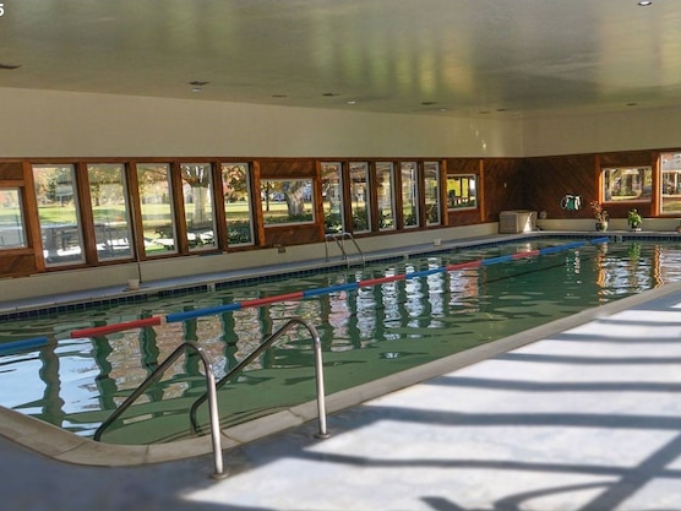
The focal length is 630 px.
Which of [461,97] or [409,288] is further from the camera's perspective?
[461,97]

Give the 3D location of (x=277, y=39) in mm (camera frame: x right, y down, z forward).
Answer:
(-674, -2303, 6762)

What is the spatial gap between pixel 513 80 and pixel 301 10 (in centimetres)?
568

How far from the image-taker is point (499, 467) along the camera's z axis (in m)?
2.94

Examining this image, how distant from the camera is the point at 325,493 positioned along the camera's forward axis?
9.10 ft

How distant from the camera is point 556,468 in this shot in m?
2.90

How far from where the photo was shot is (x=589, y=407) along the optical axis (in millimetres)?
3635

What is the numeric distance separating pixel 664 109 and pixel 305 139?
361 inches

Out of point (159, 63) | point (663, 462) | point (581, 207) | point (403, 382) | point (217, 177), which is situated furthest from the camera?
point (581, 207)

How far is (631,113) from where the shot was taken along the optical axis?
16141 millimetres

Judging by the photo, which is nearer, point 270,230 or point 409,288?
point 409,288

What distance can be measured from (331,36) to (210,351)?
3517 millimetres

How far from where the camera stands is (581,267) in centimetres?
1093

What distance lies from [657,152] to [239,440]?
51.3 ft

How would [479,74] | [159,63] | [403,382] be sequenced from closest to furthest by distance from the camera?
[403,382]
[159,63]
[479,74]

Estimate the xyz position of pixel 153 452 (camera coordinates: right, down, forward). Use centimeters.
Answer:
(-97, 102, 328)

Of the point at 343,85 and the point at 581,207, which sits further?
the point at 581,207

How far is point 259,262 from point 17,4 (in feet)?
25.1

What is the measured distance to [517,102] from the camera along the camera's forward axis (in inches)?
528

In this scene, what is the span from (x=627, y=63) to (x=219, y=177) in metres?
7.05

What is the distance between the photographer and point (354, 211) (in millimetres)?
14398

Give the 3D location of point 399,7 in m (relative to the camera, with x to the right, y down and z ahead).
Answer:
(0.54, -2.24, 5.73)

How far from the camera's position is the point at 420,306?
8094 millimetres
